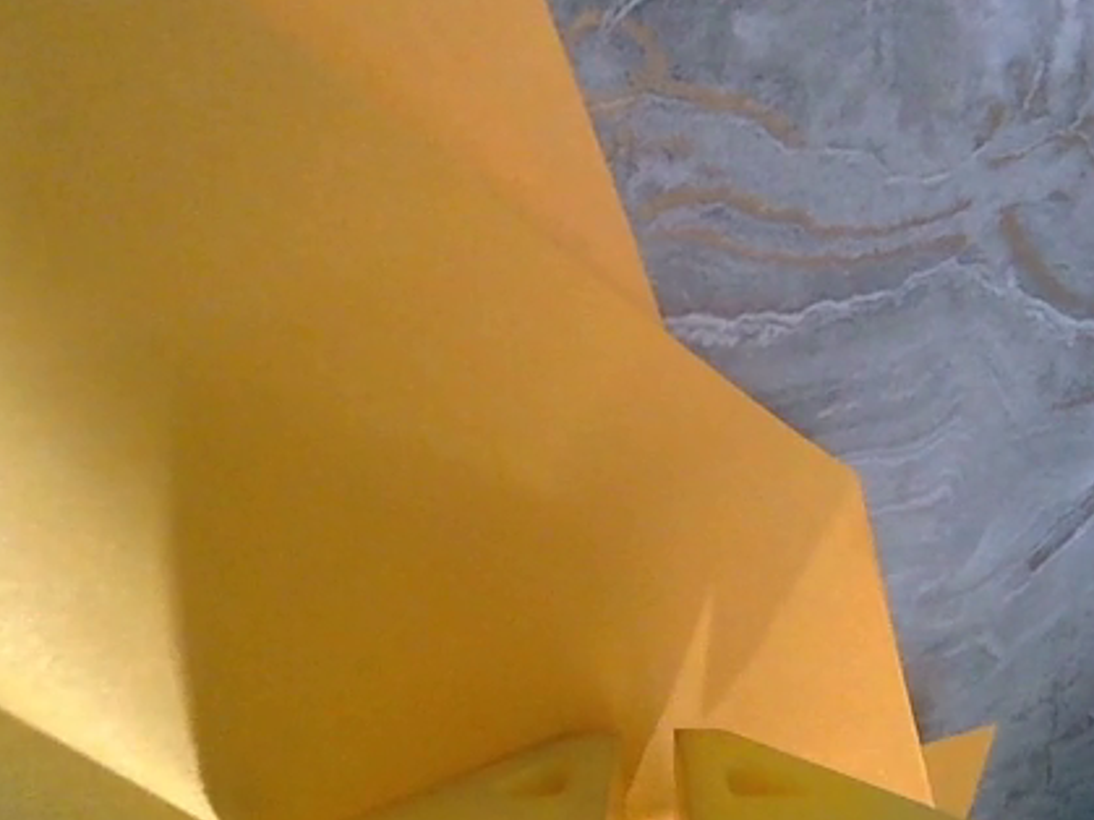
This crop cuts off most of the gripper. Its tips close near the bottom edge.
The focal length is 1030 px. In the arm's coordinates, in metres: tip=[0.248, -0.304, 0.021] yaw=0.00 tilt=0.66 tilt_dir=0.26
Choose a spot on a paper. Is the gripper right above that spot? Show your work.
Paper: pixel (304, 299)
Spot straight below the gripper: (602, 754)
Offset right in the picture ≈ -0.027 m
Offset up in the picture ≈ 0.049 m
Picture right, in the arm's axes = (cos(yaw), sin(yaw)) = (cos(0.00), sin(0.00)) = (1.000, 0.000)
Picture up, in the arm's axes = (-sin(yaw), cos(yaw)) = (0.000, 1.000)
Move = offset right × picture right + offset up × picture up = -0.027 × (1.000, 0.000) + 0.049 × (0.000, 1.000) = (-0.027, 0.049) m
New position = tip + move = (0.248, -0.304) + (-0.027, 0.049) = (0.221, -0.255) m
Distance to move = √((-0.027)² + 0.049²) = 0.056 m
Lined up (within 0.02 m)? 0.056 ≥ 0.02, so no
